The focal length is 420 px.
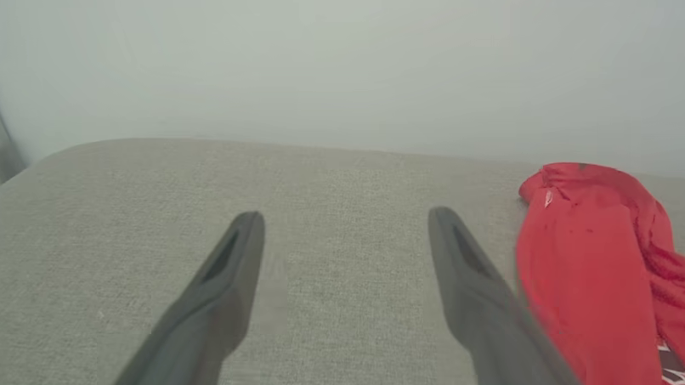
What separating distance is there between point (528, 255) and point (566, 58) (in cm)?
39.0

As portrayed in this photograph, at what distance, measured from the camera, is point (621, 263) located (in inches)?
10.34

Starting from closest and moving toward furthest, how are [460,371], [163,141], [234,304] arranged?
[234,304]
[460,371]
[163,141]

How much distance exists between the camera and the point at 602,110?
58.8cm

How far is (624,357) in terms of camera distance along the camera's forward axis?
0.682 ft

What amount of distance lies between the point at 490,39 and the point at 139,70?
515 mm

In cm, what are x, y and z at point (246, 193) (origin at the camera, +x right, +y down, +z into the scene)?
(-8.7, 0.1, 38.0)

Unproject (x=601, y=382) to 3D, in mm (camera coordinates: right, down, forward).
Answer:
(132, 97, 201)

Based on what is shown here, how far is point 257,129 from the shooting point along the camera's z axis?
0.67 m

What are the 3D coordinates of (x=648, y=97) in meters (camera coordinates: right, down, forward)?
(0.445, -0.139, 0.568)

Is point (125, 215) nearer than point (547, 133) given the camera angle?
Yes

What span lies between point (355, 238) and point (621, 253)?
18.9cm

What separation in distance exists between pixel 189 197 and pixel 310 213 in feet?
0.37

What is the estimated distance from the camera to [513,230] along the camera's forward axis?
337 mm

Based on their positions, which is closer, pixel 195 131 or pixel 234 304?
pixel 234 304

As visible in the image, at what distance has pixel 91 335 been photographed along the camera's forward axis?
253mm

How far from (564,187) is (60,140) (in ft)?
2.55

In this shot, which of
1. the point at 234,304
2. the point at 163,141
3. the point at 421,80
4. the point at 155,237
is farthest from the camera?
the point at 421,80

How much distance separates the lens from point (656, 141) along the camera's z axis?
0.60m

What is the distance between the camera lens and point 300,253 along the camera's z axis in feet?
1.02

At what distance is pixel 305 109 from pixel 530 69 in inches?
13.10

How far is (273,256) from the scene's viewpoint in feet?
1.01

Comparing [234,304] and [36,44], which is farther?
[36,44]
